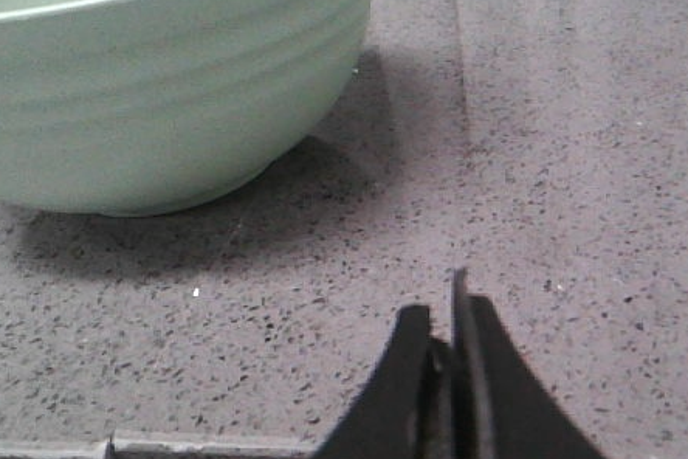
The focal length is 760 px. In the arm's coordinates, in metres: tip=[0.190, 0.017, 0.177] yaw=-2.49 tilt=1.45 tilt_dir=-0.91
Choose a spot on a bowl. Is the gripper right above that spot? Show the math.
Bowl: pixel (144, 45)
Spot straight below the gripper: below the picture
Gap right in the picture ≈ -0.079 m
Gap up in the picture ≈ 0.106 m
Picture right, in the arm's axes = (cos(yaw), sin(yaw)) = (cos(-2.49), sin(-2.49)) = (-0.795, -0.606)
Picture up, in the arm's axes = (-sin(yaw), cos(yaw)) = (0.606, -0.795)
Move = gap right × picture right + gap up × picture up = -0.079 × (-0.795, -0.606) + 0.106 × (0.606, -0.795) = (0.127, -0.036) m
Goal = tip + move = (0.190, 0.017) + (0.127, -0.036) = (0.317, -0.019) m
Distance to move = √(0.127² + (-0.036)²) = 0.132 m
Lined up (within 0.02 m)? 0.132 ≥ 0.02, so no
